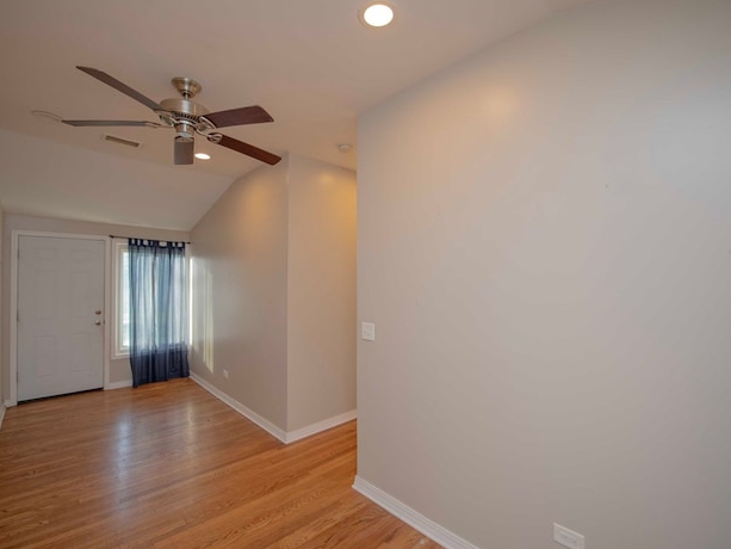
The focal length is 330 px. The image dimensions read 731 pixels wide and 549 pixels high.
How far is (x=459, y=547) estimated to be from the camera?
178 centimetres

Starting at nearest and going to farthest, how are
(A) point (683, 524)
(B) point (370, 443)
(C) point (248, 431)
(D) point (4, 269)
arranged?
(A) point (683, 524), (B) point (370, 443), (C) point (248, 431), (D) point (4, 269)

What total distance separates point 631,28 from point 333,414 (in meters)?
3.53

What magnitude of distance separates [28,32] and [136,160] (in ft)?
6.51

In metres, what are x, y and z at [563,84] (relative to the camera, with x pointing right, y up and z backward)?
(0.90, 0.86, -1.48)

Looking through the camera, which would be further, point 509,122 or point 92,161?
point 92,161

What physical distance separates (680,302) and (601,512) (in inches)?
36.1

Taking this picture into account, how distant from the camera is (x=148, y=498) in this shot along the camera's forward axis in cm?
227

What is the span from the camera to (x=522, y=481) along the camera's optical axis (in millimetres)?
1568

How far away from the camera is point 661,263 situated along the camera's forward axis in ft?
4.04

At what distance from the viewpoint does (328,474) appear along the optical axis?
8.41 feet

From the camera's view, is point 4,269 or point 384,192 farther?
point 4,269

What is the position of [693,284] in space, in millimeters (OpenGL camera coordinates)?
(1189, -38, -1175)

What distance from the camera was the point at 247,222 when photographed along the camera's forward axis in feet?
12.3

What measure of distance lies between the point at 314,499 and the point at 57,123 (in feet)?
11.3

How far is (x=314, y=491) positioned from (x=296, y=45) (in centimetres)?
284

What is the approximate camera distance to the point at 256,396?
350 centimetres

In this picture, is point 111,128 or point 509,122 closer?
point 509,122

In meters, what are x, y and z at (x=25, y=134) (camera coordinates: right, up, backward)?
(-2.88, 1.19, -2.80)

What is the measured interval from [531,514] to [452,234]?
56.9 inches

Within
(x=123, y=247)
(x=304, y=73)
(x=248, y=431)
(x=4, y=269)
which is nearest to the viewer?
(x=304, y=73)

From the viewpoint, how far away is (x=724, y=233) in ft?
3.70

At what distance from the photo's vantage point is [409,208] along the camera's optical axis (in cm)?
210
